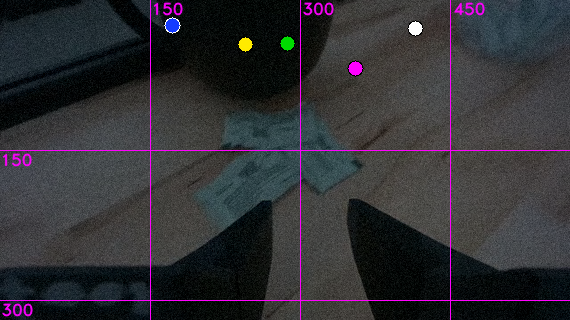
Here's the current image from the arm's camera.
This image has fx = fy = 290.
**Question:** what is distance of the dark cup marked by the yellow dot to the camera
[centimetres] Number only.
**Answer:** 14.5

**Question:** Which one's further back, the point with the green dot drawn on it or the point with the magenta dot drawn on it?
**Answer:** point with the magenta dot drawn on it

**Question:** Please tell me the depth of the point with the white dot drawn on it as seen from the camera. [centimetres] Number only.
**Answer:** 26.4

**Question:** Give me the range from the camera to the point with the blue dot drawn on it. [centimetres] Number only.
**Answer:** 15.1

